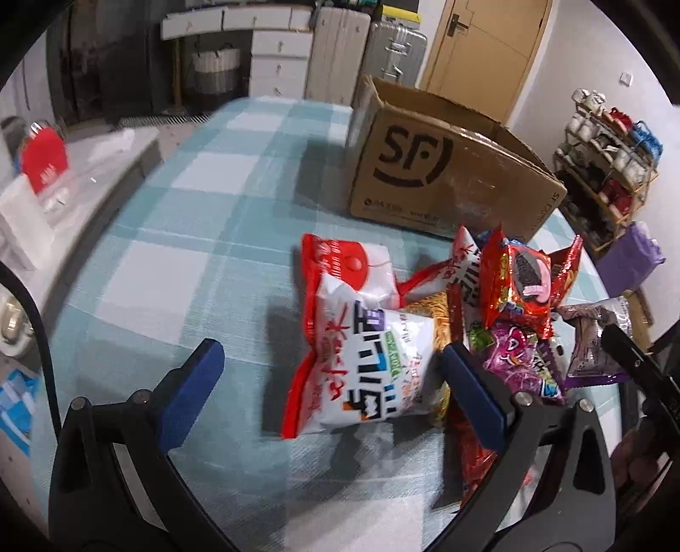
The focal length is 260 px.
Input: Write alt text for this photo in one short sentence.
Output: A gripper reaches over a table holding colourful snack packets and a box.
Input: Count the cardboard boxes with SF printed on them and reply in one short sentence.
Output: There is one cardboard box with SF printed on it.
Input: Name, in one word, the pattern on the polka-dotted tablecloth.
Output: Checked
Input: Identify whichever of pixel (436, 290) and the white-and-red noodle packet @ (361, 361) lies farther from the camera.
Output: Pixel (436, 290).
